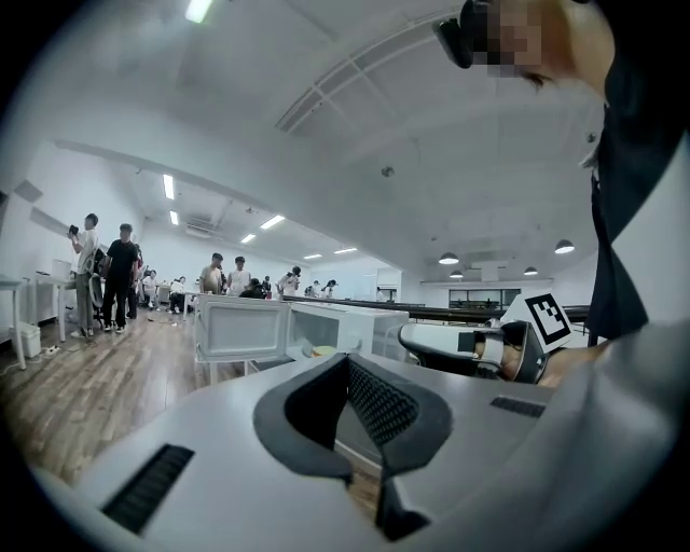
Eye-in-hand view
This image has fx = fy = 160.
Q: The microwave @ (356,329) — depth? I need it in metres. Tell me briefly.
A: Roughly 0.43 m.
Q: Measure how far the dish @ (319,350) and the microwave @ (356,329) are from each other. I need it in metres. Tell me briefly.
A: ~0.23 m
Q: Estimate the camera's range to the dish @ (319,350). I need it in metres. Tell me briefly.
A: Depth: 0.57 m.
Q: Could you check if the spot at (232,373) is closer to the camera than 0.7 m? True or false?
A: false
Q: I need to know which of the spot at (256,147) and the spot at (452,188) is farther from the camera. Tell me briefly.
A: It's the spot at (452,188).
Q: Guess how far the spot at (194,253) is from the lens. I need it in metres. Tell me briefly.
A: Looks like 4.27 m.
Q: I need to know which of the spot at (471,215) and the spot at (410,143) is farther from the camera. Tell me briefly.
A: The spot at (471,215), it's more distant.
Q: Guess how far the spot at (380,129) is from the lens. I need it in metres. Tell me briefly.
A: Around 1.94 m.
